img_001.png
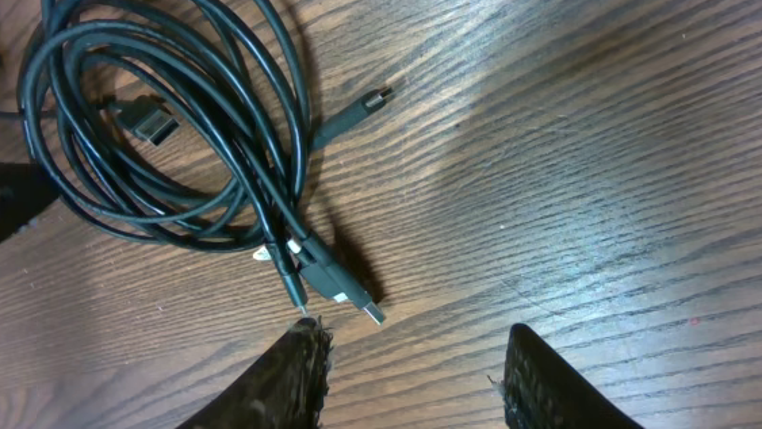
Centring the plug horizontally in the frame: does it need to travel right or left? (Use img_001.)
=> Right.
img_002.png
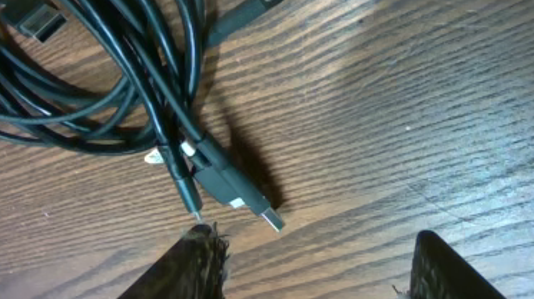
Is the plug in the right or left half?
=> Left.
